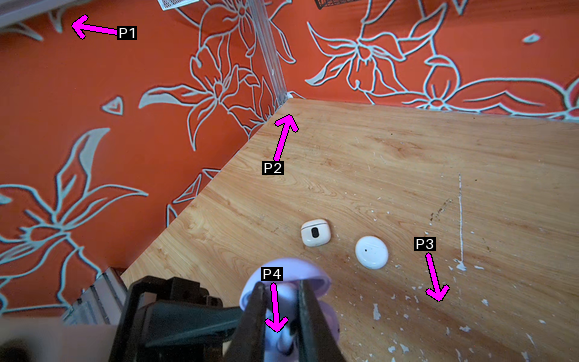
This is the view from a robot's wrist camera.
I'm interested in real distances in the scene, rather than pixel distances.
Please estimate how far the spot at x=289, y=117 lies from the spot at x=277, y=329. Roughly 65.5 centimeters in a straight line.
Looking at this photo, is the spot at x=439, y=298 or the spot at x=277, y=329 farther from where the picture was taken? The spot at x=439, y=298 is deeper.
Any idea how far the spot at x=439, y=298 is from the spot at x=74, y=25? It comes to 71.5 centimeters.
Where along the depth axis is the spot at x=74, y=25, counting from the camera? Depth: 35.6 centimeters.
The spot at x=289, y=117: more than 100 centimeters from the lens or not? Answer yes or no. No.
